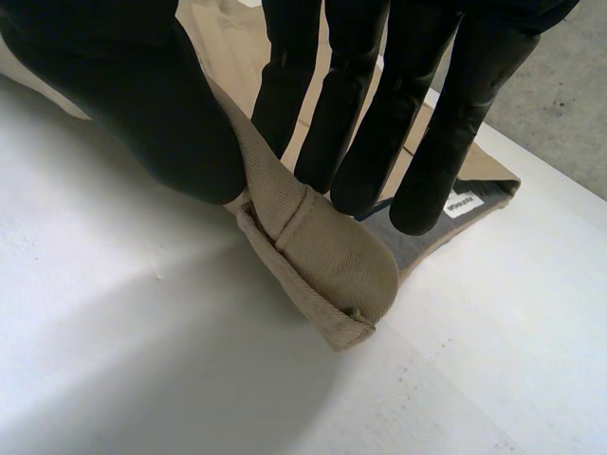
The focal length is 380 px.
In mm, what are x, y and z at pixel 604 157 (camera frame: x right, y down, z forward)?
(443, -97, 539)

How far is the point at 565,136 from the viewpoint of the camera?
0.559 metres

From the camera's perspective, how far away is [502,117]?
60.3cm

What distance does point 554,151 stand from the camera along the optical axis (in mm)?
573

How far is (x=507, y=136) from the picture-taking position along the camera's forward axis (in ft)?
1.988

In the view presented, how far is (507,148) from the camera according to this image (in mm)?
580

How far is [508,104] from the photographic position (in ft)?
1.942

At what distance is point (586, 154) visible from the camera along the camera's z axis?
55.1cm

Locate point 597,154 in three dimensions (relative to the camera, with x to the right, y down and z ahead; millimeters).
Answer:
(436, -102, 543)

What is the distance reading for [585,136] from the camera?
54.5 cm

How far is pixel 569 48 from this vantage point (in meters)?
0.526
